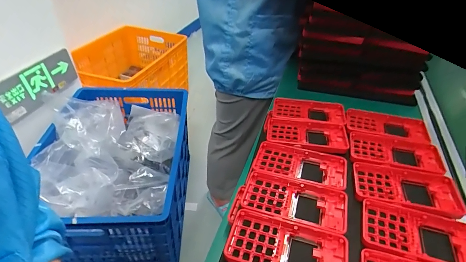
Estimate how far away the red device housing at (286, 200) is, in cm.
34.6
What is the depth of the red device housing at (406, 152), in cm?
41.7
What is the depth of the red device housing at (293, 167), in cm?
39.4
